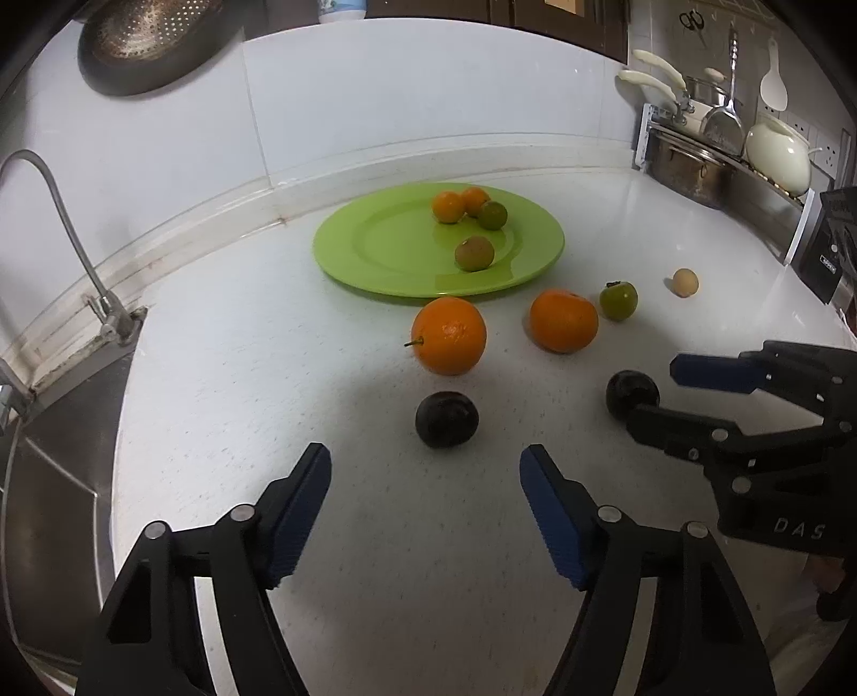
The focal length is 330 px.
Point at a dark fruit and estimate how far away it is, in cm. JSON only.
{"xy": [446, 419], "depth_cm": 13.8}
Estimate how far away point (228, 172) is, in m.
0.285
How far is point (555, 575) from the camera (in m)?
0.107
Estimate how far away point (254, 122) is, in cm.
25.9
